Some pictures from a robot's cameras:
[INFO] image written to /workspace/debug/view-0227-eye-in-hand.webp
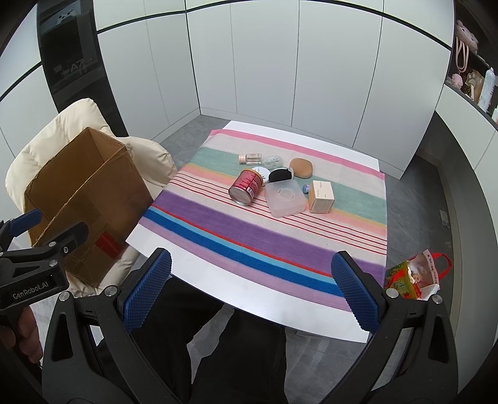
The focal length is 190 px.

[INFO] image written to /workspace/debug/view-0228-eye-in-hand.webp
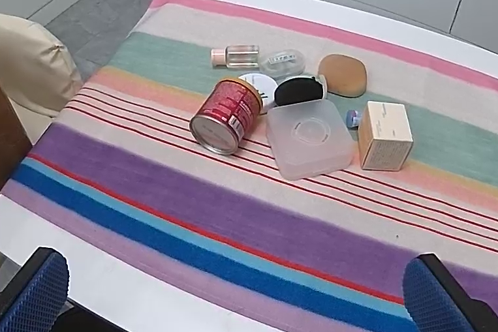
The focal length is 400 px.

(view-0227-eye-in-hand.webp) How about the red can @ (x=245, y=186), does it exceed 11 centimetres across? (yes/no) no
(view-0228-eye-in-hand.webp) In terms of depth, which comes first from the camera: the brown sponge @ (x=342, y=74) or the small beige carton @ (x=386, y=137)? the small beige carton
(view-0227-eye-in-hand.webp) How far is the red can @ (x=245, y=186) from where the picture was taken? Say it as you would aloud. forty centimetres
